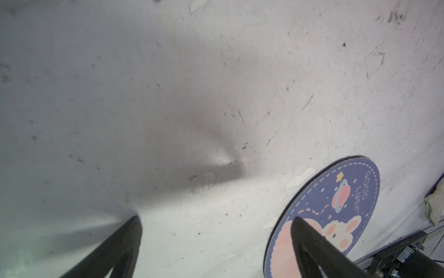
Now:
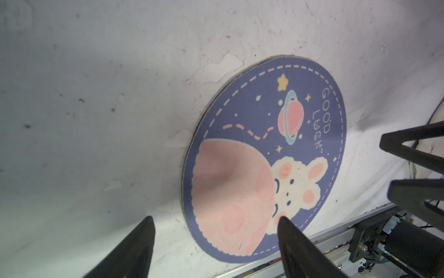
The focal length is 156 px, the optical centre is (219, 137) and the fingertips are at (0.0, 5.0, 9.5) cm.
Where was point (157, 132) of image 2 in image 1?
[260, 222]
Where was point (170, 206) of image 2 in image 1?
[257, 262]
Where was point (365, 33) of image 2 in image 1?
[401, 126]
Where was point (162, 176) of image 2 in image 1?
[256, 246]
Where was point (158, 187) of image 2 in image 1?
[253, 253]
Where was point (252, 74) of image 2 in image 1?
[321, 177]
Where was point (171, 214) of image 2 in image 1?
[256, 267]
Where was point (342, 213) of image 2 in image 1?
[365, 249]
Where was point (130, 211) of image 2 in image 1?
[235, 269]
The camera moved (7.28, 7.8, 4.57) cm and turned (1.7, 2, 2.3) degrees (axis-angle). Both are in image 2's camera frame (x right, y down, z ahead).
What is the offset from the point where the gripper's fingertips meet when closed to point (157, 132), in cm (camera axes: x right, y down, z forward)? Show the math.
In image 1: (260, 222)
Lens distortion: small
With the camera's turn undone = (260, 222) rotated by (-1.7, -2, -2.3) degrees = (258, 226)
Disparity in x = 258 − 157 = 101 px
Pixels from centre = 258 − 219 = 39 px
Depth = (focal length × move right − pixels from centre × move ahead) / disparity = (156 × 7.28 − 39 × 4.57) / 101 = (1135.68 − 178.23) / 101 = 957.45 / 101 = 9.5 cm
Right of the camera = (x − centre x) × depth / focal length = (157 − 219) × 9.5 / 156 = -3.8 cm
Down from the camera = (y − centre y) × depth / focal length = (132 − 137) × 9.5 / 156 = -0.3 cm
Offset = (right, down, depth) − fingertips = (-3.8, -0.3, 9.5) − (0.0, 5.0, 9.5) = (-3.8, -5.3, 0.0) cm
Would the fingertips close on that exact spot? no
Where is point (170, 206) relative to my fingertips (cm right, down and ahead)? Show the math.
In image 1: (257, 262)
Lens distortion: small
With the camera's turn undone = (257, 262) rotated by (-1.7, -2, -2.3) degrees = (257, 267)
Disparity in x = 257 − 170 = 87 px
Pixels from centre = 257 − 219 = 38 px
Depth = (focal length × move right − pixels from centre × move ahead) / disparity = (156 × 7.28 − 38 × 4.57) / 87 = (1135.68 − 173.66) / 87 = 962.02 / 87 = 11.1 cm
Right of the camera ≈ -3.5 cm
Down from the camera ≈ 4.6 cm
Offset = (right, down, depth) − fingertips = (-3.5, 4.6, 11.1) − (0.0, 5.0, 9.5) = (-3.5, -0.4, 1.6) cm
Would the fingertips close on that exact spot? no
